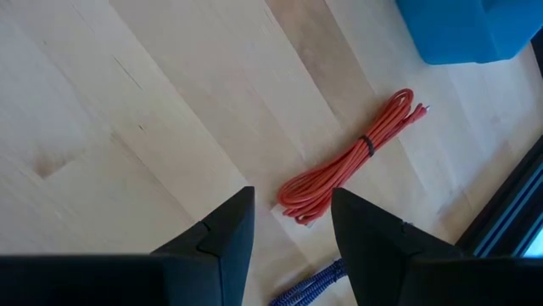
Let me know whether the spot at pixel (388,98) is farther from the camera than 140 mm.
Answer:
yep
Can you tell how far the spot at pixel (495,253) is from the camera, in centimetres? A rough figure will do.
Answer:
31 cm
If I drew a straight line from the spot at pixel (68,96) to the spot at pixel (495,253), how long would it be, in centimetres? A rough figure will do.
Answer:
44 cm
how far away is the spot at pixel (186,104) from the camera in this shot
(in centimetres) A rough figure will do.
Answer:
19 cm
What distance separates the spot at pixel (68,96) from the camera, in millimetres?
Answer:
163 mm
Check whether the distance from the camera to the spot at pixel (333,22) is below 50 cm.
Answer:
yep
